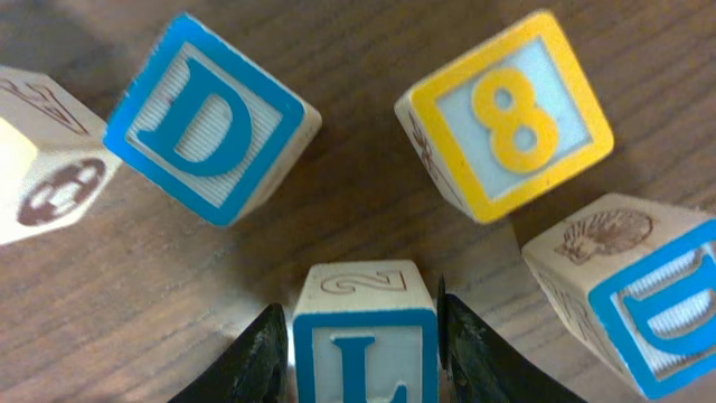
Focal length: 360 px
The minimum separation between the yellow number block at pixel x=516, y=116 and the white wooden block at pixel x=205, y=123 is 1.7 centimeters.
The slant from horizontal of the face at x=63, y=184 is 90°.
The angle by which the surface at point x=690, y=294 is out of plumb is 83°.
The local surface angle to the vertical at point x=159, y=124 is 87°.
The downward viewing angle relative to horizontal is 81°.
